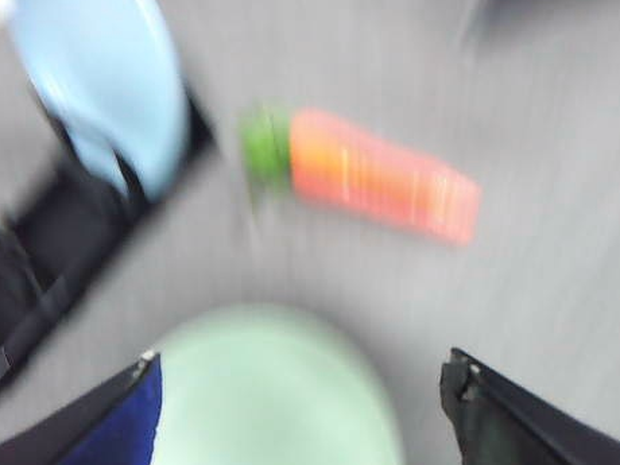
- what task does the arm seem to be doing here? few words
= Tabletop pick-and-place, likely with dishes
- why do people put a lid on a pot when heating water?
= A lid traps heat and steam, so the water boils faster.
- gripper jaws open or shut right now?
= The jaws are open, with a wide gap between them.
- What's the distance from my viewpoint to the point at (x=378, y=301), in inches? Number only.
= 15.9
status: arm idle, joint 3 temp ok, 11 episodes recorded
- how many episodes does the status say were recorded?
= The status says 11 episodes were recorded.
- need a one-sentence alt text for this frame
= Blurry wrist-camera view of an orange carrot-like object, a pale green round dish and a light blue dish in a black holder on a grey surface.
